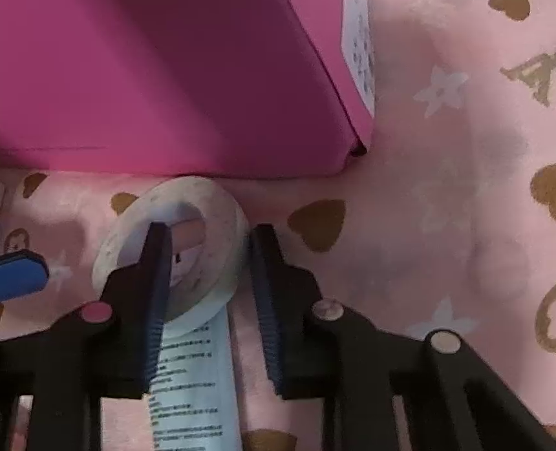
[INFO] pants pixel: not found
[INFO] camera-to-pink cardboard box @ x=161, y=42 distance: 7 centimeters
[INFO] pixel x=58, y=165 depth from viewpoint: 16 centimeters
